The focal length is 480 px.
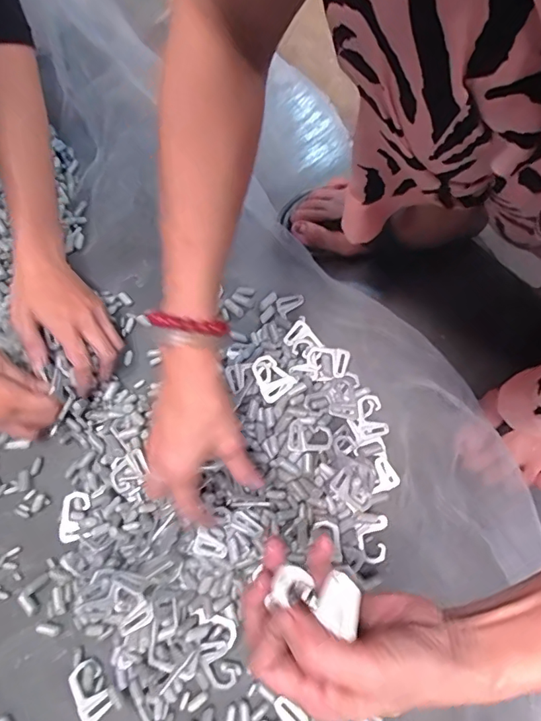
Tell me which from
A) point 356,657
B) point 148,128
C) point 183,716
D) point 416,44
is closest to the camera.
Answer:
point 416,44

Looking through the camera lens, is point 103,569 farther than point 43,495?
No

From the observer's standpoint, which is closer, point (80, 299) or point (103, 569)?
point (103, 569)

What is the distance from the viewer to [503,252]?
0.720 metres

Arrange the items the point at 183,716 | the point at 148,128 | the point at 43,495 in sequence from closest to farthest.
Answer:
the point at 183,716, the point at 43,495, the point at 148,128

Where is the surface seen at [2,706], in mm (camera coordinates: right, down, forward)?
(-220, 284, 396)

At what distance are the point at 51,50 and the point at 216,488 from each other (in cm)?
53.6

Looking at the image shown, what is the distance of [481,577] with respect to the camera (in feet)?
1.293

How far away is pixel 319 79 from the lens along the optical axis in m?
0.758

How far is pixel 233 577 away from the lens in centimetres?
42.7

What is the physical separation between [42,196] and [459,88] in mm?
443

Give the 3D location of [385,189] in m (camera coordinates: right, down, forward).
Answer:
(0.083, -0.123, 0.347)

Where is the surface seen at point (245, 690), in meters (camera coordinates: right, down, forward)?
(-0.022, 0.279, 0.407)

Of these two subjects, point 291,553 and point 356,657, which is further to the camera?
point 291,553

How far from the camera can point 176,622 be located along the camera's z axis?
405 mm

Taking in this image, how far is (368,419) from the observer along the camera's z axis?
0.476 m

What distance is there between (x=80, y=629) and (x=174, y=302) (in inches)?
11.87

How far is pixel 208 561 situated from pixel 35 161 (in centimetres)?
42.7

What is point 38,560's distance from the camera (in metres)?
0.439

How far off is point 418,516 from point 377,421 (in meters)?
0.095

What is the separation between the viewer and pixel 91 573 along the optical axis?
0.409 metres

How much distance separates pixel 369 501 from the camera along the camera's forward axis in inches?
17.44
